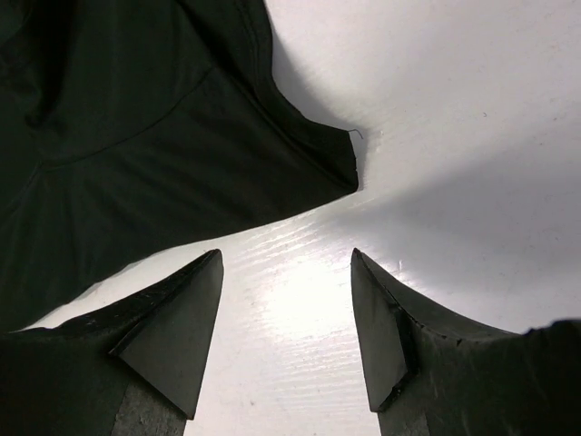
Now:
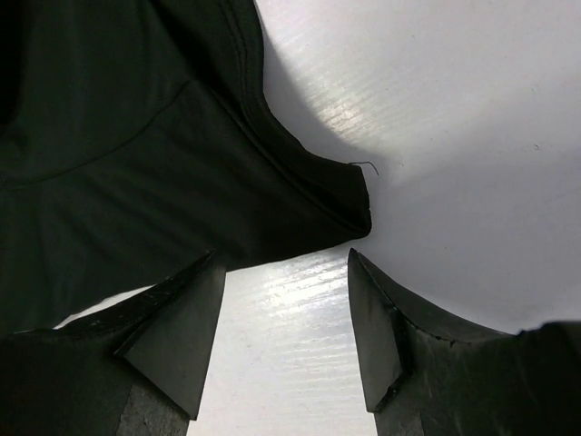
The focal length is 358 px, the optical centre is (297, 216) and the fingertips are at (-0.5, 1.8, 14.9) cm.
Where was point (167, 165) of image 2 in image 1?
[189, 141]
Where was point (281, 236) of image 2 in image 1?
[284, 196]
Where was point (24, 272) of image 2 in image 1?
[52, 245]
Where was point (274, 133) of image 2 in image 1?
[280, 107]
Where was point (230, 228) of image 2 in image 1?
[240, 192]
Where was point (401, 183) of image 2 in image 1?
[382, 148]
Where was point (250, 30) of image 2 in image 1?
[261, 28]
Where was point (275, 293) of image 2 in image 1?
[278, 250]
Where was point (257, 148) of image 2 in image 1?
[266, 121]
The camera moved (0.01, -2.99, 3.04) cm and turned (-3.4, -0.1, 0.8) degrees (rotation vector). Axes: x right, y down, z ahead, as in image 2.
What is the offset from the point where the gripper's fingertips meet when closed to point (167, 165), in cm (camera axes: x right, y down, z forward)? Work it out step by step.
Match in image 1: (189, 141)
Lens distortion: small
Corrected for the turn = (189, 141) rotated by (3.4, 0.1, -0.8) degrees = (187, 120)
Shift in y = 120 − 165 = -45 px
Pixels from centre = 120 − 216 = -96 px
Depth = (focal length × move down − pixels from centre × move ahead) ÷ shift = (358 × (-2.99) − (-96) × 3.04) ÷ (-45) = (-1070.42 − (-291.84)) ÷ (-45) = -778.58 ÷ (-45) = 17.3 cm
Right of the camera = (x − centre x) × depth ÷ focal length = (167 − 297) × 17.3 ÷ 358 = -6.3 cm
Down from the camera = (y − centre y) × depth ÷ focal length = (165 − 216) × 17.3 ÷ 358 = -2.5 cm
Offset = (right, down, depth) − fingertips = (-6.3, -2.5, 17.3) − (-0.5, 1.8, 14.9) = (-5.8, -4.3, 2.4) cm
Between the fingers? no
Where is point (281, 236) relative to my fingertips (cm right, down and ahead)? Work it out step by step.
Match in image 1: (284, 196)
Lens distortion: small
Corrected for the turn = (284, 196) rotated by (3.4, 0.1, -0.8) degrees = (284, 175)
Shift in y = 175 − 236 = -61 px
Pixels from centre = 175 − 216 = -41 px
Depth = (focal length × move down − pixels from centre × move ahead) ÷ shift = (358 × (-2.99) − (-41) × 3.04) ÷ (-61) = (-1070.42 − (-124.64)) ÷ (-61) = -945.78 ÷ (-61) = 15.5 cm
Right of the camera = (x − centre x) × depth ÷ focal length = (281 − 297) × 15.5 ÷ 358 = -0.7 cm
Down from the camera = (y − centre y) × depth ÷ focal length = (236 − 216) × 15.5 ÷ 358 = 0.9 cm
Offset = (right, down, depth) − fingertips = (-0.7, 0.9, 15.5) − (-0.5, 1.8, 14.9) = (-0.2, -0.9, 0.6) cm
Between the fingers? maybe
